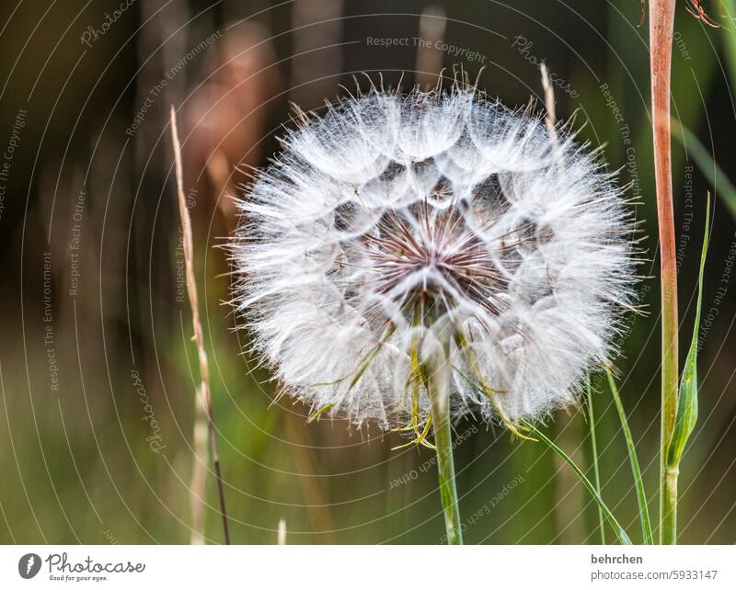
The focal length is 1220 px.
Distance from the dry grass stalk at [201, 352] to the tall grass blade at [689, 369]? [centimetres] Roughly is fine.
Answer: 10 centimetres
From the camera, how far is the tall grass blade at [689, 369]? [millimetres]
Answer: 233 millimetres
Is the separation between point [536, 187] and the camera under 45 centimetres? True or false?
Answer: true
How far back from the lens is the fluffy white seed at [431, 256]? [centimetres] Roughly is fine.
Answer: 24 centimetres
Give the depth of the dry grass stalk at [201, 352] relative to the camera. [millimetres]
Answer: 246 millimetres
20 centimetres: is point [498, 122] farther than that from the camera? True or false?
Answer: true
